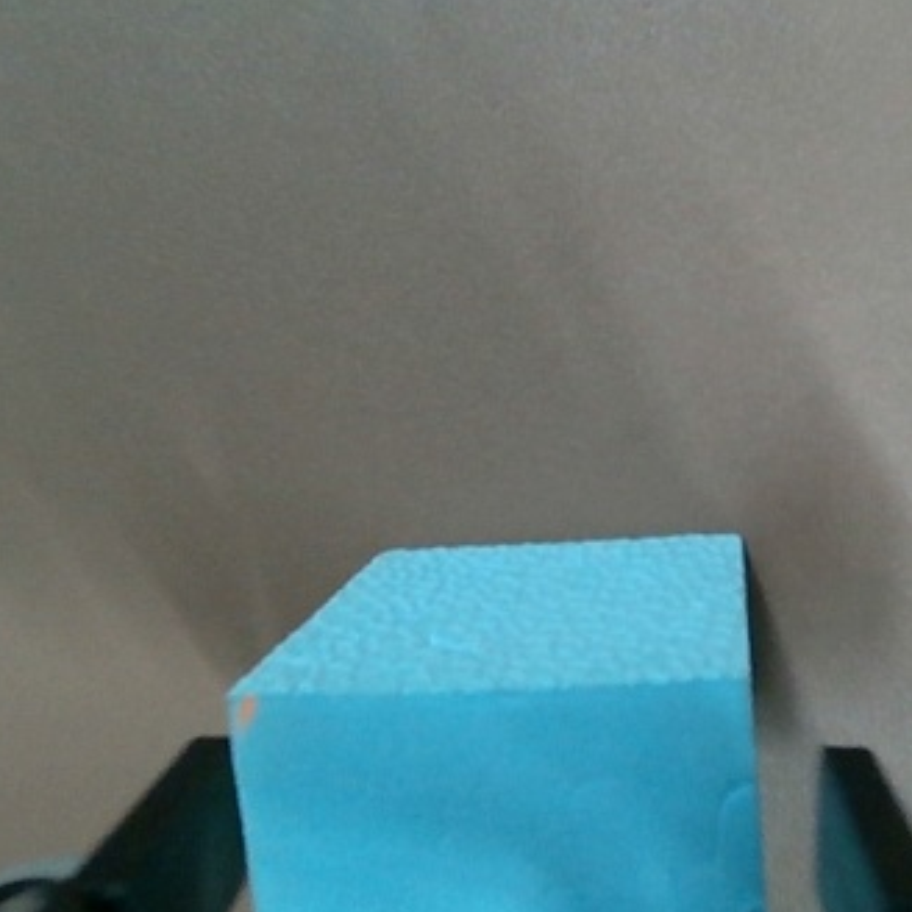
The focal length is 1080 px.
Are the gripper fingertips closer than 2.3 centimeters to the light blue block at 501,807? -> Nope.
